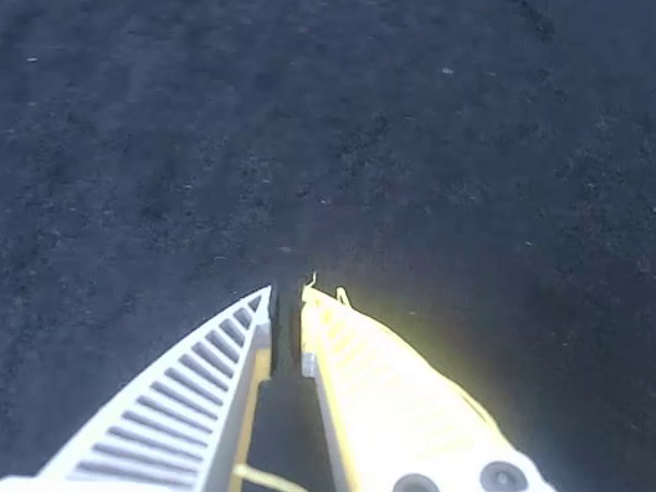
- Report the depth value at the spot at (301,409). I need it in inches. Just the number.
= 6.1
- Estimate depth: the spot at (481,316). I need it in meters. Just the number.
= 0.172
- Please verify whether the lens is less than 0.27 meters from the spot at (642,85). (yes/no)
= Yes
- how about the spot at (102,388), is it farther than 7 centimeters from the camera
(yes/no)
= Yes
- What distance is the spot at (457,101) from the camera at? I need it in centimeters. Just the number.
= 19.3
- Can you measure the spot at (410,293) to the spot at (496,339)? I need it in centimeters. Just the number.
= 2.9
